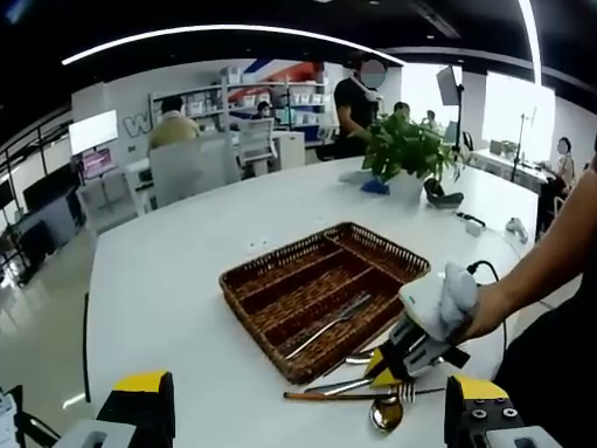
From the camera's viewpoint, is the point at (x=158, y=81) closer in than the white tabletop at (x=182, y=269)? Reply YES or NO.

NO

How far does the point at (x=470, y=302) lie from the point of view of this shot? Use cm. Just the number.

17.9

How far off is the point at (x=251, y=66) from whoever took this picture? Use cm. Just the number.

438.4

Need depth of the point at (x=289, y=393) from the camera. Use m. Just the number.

0.274

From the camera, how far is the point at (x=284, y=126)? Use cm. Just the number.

396.5

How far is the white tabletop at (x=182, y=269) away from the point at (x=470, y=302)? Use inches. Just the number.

22.7

